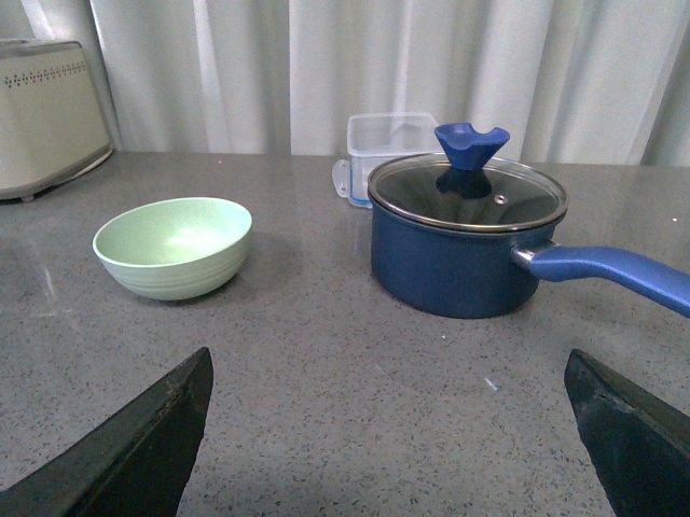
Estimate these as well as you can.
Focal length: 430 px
The camera is separated from the point at (384, 373) by 302 millimetres.
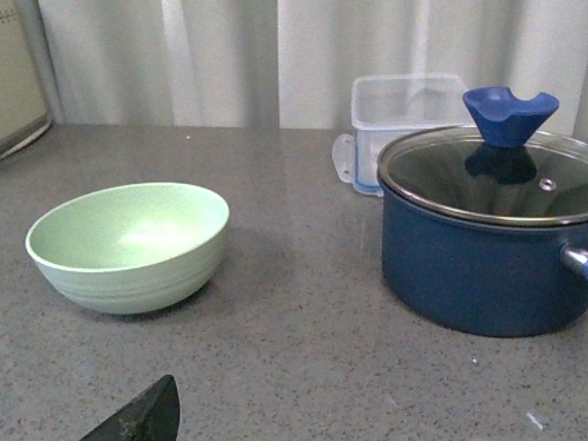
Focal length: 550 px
The camera is separated from the point at (79, 216) by 426 millimetres.
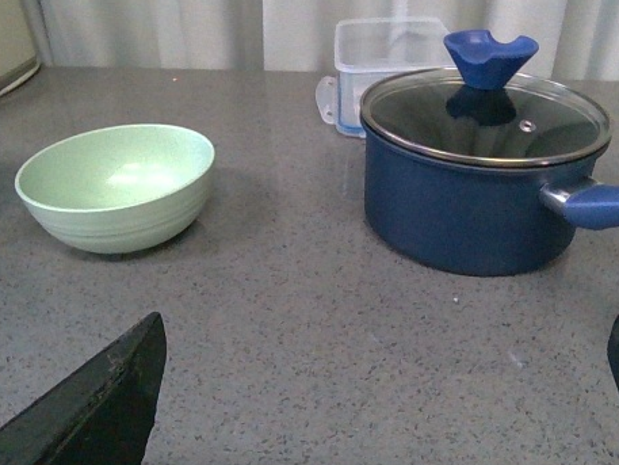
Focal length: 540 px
The camera is separated from the point at (339, 461) by 246 millimetres.
